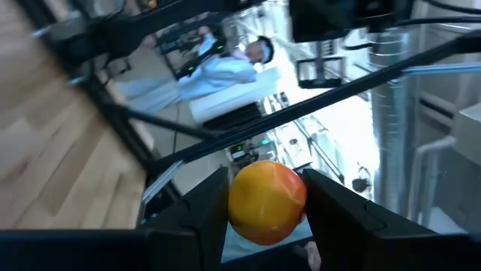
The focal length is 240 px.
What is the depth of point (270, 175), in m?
0.09
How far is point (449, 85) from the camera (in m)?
2.12
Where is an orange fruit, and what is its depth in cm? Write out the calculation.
Location: (267, 194)
Edge pixels: (261, 245), (272, 161)
Size in the image = √((272 − 261)² + (245 − 161)²) = 85 px
Real size ≈ 3.2 cm
Distance = focal length × real size / size in the image = 240 × 3.2 / 85 = 9.0 cm
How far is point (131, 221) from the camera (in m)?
0.56
